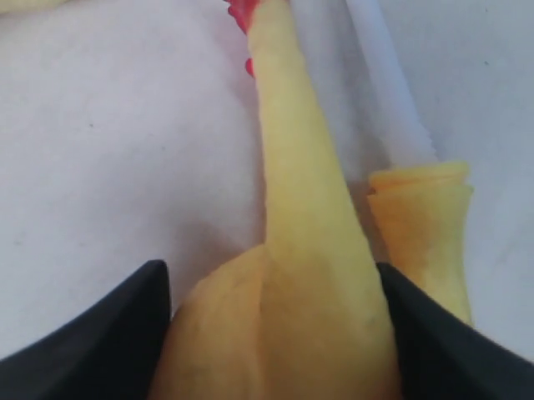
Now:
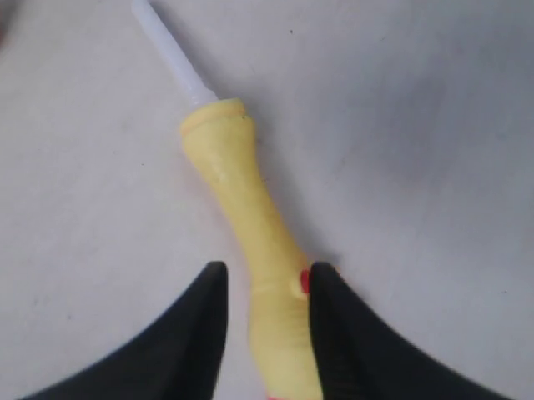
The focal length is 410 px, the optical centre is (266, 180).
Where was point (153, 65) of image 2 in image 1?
[312, 36]
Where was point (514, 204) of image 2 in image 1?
out of view
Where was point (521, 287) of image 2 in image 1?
out of view
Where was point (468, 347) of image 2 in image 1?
out of view
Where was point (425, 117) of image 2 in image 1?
out of view
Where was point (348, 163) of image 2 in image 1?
[512, 232]
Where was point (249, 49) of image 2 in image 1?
[426, 49]
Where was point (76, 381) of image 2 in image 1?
on the gripper
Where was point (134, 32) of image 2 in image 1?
out of view
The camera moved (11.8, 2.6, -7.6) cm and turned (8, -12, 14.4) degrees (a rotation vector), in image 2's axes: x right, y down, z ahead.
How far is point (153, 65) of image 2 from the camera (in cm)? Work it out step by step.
Match in image 1: (312, 36)
Lens distortion: small
With the camera's turn undone = (312, 36) rotated by (-8, 12, -14.4) degrees = (367, 76)
Parallax in x = 367 − 153 = 214 px
Pixels from centre = 367 − 266 = 101 px
Depth = (focal length × move right − pixels from centre × move ahead) / parallax = (410 × 11.8 − 101 × (-7.6)) / 214 = (4838 − (-767.6)) / 214 = 5605.6 / 214 = 26.2 cm
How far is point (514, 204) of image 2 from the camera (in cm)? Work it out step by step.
Match in image 1: out of view, so can't triangulate
Depth ≈ 24.7 cm
